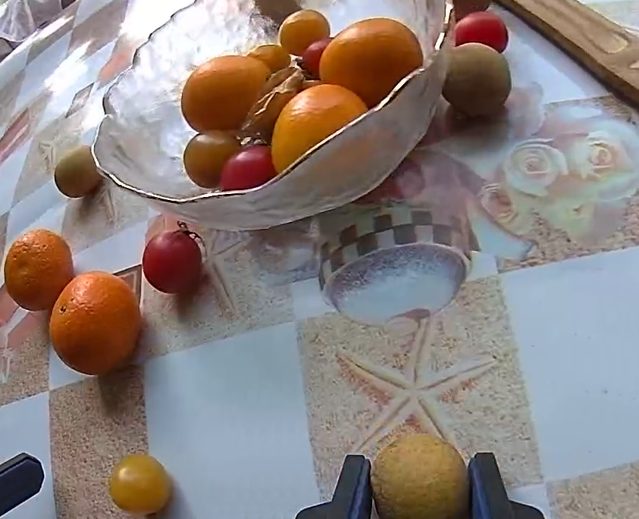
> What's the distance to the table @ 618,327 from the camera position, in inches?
4.5 in
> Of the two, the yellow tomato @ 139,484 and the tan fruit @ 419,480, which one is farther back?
the yellow tomato
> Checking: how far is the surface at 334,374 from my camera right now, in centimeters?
14.0 cm
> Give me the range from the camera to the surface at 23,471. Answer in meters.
0.151 m
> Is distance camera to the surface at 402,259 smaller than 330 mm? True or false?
true
